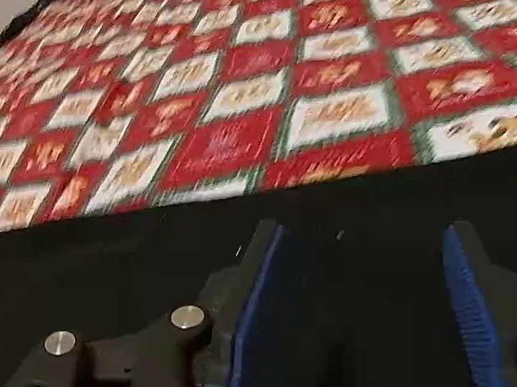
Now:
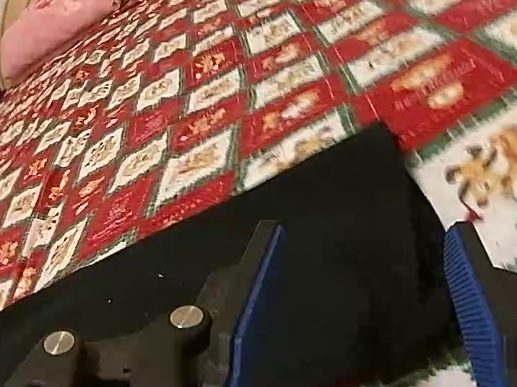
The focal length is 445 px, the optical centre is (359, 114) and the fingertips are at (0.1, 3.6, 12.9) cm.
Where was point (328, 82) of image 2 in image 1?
[497, 67]
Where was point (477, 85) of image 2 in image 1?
out of view
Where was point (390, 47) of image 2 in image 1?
out of view
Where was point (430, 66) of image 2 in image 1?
out of view
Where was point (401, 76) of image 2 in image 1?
out of view
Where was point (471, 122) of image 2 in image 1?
out of view
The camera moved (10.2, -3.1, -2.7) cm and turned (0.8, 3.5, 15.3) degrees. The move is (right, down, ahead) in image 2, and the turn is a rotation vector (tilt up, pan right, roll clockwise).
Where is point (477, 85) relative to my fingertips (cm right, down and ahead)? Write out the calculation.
Same point in image 1: out of view, so can't triangulate
Depth ≈ 24.8 cm
Right of the camera = (x - centre x) × depth / focal length = (477 - 359) × 24.8 / 445 = 6.6 cm
Down from the camera = (y - centre y) × depth / focal length = (85 - 114) × 24.8 / 445 = -1.6 cm
From the fingertips = (right, down, depth) - fingertips = (6.6, -1.6, 24.8) - (0.1, 3.6, 12.9) = (6.5, -5.2, 11.9) cm
Between the fingers? no
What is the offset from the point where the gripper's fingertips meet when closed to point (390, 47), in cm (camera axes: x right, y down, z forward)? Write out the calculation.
Same point in image 1: out of view, so can't triangulate
Depth ≈ 37.4 cm
Right of the camera = (x - centre x) × depth / focal length = (390 - 359) × 37.4 / 445 = 2.6 cm
Down from the camera = (y - centre y) × depth / focal length = (47 - 114) × 37.4 / 445 = -5.6 cm
From the fingertips = (right, down, depth) - fingertips = (2.6, -5.6, 37.4) - (0.1, 3.6, 12.9) = (2.5, -9.2, 24.5) cm
Between the fingers? no
